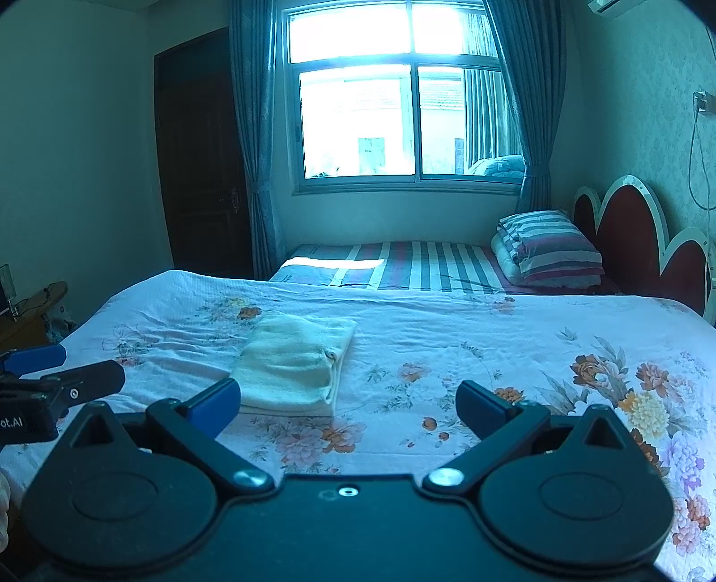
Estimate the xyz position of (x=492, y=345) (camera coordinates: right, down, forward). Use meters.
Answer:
(0.284, 0.079, 0.629)

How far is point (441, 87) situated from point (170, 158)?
2.194 metres

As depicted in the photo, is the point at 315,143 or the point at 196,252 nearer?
the point at 315,143

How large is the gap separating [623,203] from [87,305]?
3.507m

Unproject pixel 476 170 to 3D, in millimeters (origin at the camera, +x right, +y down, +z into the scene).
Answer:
(898, -970, 2142)

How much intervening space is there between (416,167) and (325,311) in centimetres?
174.4

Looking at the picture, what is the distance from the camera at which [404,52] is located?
70.35 inches

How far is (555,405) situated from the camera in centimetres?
45.5

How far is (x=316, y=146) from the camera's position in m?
2.256

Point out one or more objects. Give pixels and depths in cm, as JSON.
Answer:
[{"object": "dark door", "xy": [201, 151], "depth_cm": 225.5}, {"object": "striped mattress", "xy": [425, 266], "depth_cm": 188.4}]

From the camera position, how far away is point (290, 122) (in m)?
2.114

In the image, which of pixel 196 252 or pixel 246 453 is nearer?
pixel 246 453

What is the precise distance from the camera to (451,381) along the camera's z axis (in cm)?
54.6

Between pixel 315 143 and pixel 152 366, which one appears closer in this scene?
pixel 152 366

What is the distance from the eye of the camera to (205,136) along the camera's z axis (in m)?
2.198

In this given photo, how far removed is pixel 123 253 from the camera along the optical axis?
7.286 ft

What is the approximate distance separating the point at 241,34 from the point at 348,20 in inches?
30.42

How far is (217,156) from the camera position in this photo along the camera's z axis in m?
2.249
